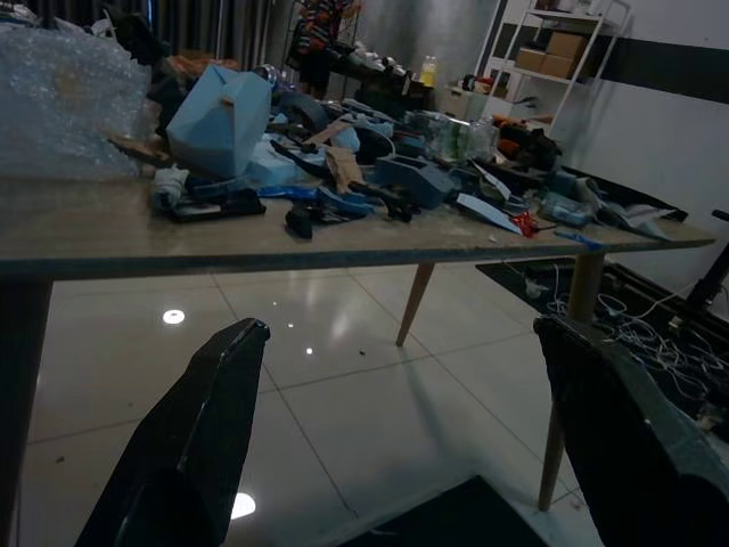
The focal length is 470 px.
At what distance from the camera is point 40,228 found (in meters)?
0.331

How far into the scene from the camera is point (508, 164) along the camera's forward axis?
0.833 meters

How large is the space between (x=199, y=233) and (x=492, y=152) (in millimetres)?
610

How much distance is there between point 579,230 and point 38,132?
670mm

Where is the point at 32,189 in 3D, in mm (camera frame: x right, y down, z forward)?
(-271, -64, 371)

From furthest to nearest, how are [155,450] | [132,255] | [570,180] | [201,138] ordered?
[570,180] → [201,138] → [132,255] → [155,450]

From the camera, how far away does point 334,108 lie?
775mm

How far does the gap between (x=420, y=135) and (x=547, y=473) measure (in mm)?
764

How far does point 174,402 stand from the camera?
76 millimetres

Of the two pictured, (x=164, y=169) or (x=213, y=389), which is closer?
(x=213, y=389)

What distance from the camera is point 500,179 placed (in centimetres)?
81.5

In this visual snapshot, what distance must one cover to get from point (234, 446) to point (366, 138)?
2.194ft

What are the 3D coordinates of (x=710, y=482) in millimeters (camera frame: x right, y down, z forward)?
(45, 28, 61)

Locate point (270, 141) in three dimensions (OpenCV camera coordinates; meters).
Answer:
(-0.125, -0.162, 0.588)

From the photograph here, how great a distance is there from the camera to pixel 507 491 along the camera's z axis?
1114 mm

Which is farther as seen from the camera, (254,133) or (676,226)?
(676,226)

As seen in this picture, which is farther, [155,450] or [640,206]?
[640,206]

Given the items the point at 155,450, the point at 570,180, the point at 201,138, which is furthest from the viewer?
the point at 570,180

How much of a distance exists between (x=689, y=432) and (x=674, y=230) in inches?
35.74

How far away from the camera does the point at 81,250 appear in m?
0.323

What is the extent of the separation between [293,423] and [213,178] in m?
0.824

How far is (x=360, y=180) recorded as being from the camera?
22.26 inches

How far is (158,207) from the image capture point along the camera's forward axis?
0.398m
